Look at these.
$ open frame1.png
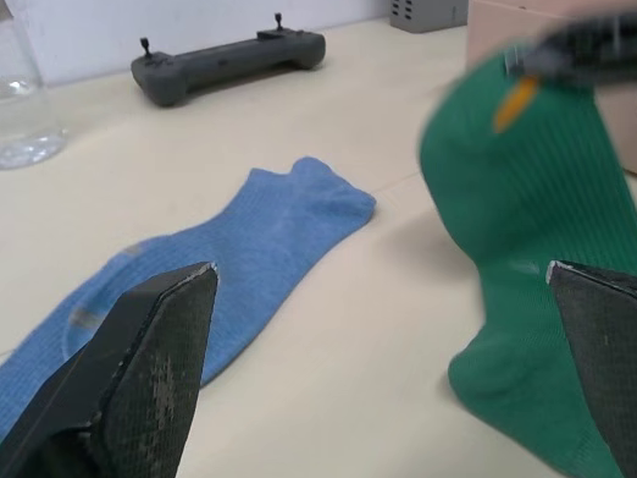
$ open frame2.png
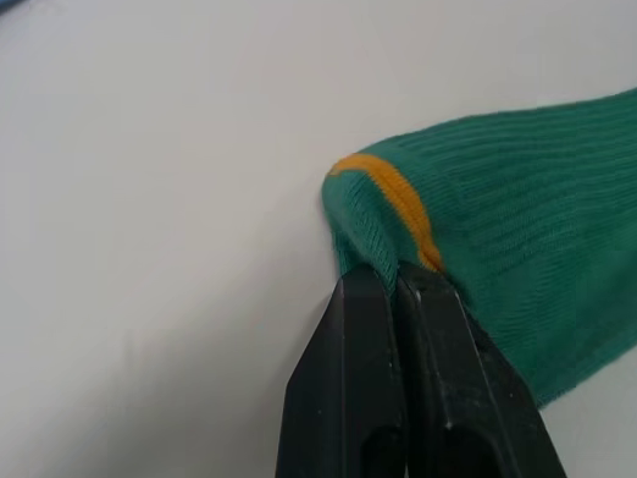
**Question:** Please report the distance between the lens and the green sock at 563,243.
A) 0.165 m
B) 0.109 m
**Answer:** B

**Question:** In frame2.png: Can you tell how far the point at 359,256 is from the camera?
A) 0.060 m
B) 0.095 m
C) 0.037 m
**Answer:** B

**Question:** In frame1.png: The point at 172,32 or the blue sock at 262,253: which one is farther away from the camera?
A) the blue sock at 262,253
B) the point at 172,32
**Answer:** B

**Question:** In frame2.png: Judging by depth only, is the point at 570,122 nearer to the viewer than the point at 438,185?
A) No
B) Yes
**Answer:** A

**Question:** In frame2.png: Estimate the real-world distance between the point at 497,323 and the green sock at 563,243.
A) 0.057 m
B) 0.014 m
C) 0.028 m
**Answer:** C

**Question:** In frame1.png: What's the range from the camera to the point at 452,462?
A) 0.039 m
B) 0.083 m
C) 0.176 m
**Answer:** C

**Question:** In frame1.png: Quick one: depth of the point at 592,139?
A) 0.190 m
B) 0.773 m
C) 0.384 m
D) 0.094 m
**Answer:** A

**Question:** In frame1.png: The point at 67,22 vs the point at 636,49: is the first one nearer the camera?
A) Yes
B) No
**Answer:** B

